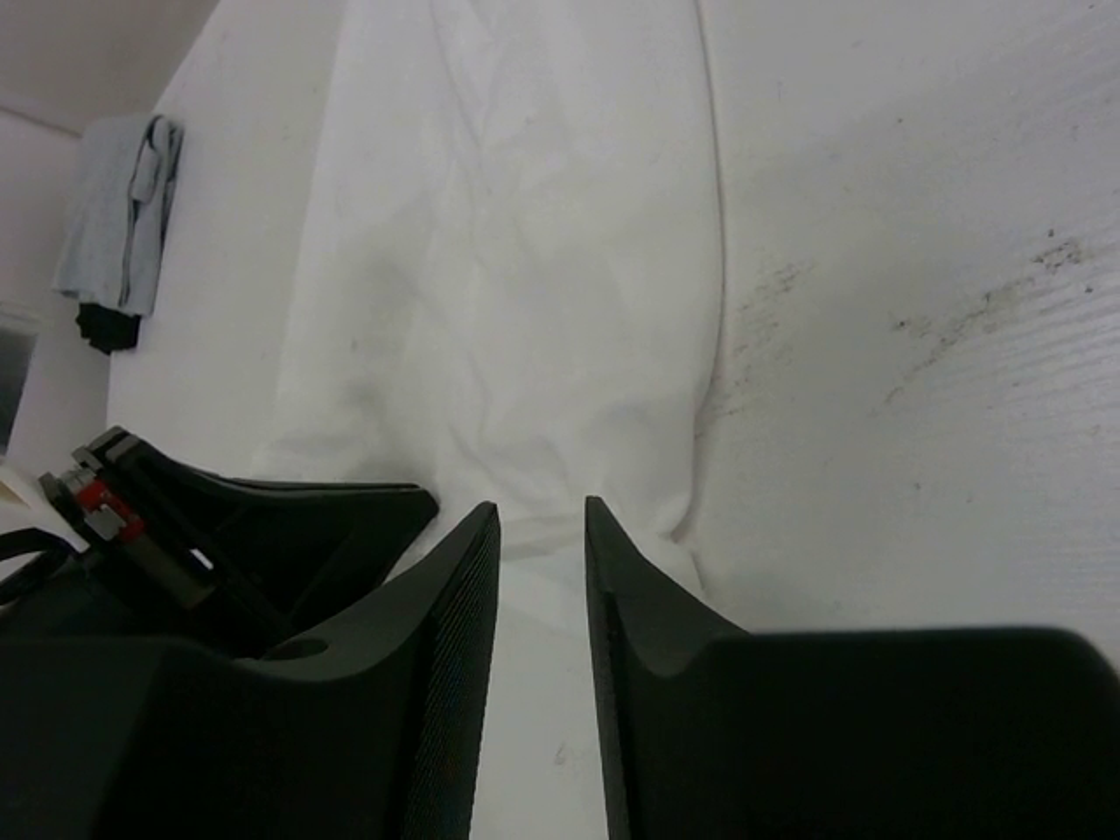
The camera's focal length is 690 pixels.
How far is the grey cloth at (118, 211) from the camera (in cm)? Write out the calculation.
Real size ≈ 18.0 cm
Endpoints: (101, 305), (137, 116)
Size in pixels = sqrt((137 - 101)^2 + (305 - 116)^2) = 192 px
Depth = focal length * real size / size in pixels = 690 * 18.0 / 192 = 64.7 cm
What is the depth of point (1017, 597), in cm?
15.3
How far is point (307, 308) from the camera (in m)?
0.41
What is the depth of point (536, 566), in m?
0.26
